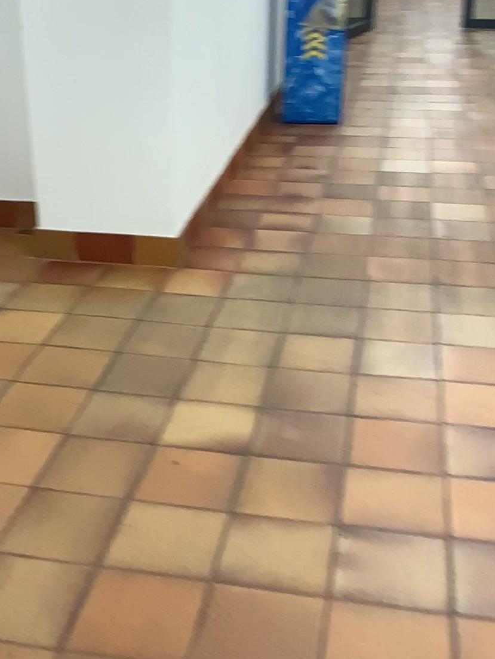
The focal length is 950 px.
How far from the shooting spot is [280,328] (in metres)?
3.17

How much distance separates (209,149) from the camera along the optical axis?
13.4 feet

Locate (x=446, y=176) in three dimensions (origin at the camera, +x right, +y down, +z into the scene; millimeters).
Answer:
(993, -767, 4846)

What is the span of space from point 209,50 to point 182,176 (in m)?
0.56

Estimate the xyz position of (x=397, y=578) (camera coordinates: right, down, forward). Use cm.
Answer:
(32, 53, 205)

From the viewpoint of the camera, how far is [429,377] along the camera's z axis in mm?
2871

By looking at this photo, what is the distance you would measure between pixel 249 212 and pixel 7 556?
249 centimetres

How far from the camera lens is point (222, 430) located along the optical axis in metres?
2.59

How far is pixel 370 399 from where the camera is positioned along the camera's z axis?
2.75 m

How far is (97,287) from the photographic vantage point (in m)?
3.46

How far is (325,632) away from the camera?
6.22 feet

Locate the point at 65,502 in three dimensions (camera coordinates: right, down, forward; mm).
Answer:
(-435, 416, 2267)

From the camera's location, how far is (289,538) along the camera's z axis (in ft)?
7.13

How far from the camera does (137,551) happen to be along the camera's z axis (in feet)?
6.92
